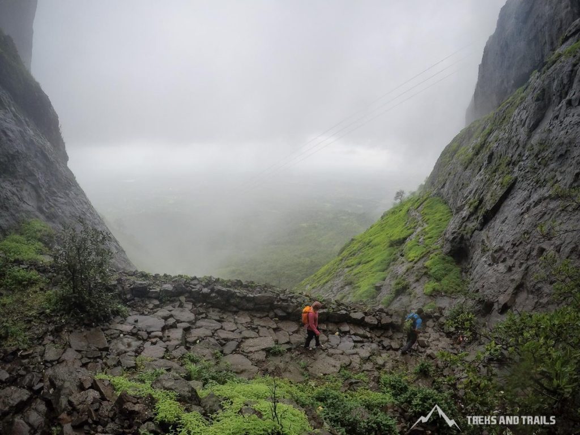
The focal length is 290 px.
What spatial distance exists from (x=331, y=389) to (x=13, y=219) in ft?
80.1

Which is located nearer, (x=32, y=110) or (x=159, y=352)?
(x=159, y=352)

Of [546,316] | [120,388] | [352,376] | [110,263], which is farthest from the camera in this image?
[110,263]

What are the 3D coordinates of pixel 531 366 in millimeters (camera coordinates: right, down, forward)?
(3713, 2286, 4438)

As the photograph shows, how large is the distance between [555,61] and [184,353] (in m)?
23.5

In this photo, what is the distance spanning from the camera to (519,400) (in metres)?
4.48

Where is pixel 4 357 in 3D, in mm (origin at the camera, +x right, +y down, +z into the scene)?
(-8089, 3952, 8172)

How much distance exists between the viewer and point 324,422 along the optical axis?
6.94 metres

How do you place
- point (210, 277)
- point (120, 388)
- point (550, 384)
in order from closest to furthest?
point (550, 384)
point (120, 388)
point (210, 277)

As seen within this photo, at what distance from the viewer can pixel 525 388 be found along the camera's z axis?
15.3 ft

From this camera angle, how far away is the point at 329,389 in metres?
8.75

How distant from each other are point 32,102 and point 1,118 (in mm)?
12541

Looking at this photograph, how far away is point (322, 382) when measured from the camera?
9883mm

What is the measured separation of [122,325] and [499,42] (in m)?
45.6

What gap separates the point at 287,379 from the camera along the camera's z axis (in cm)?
970

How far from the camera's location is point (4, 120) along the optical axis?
26.5 meters

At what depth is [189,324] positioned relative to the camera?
12.4 metres

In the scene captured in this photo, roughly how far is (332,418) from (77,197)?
36954mm

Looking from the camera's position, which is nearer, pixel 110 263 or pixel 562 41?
pixel 110 263

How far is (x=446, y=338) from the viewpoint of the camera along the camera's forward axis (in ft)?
40.1

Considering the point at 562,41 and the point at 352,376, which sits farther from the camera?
the point at 562,41

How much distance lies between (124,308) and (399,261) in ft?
60.9

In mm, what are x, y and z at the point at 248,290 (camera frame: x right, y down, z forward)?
(-2217, 3876, 15375)
